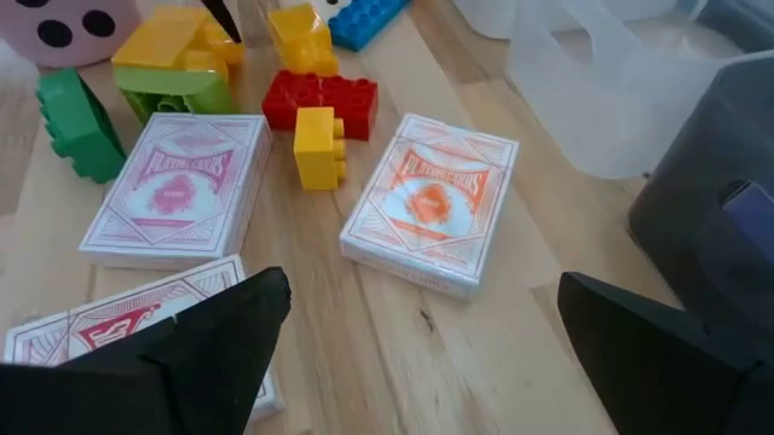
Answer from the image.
[request] Viewing this image upside down (turned, not mirrored), which side of the small yellow block at column 318, row 144 is the green block at column 79, row 127 on, right or left?
[reply] Right
[request] To put a marker next to the green block at column 79, row 127 on the side nearest the small yellow block at column 318, row 144, should it go on the right or left of the green block at column 79, row 127 in the photo?
[reply] Right
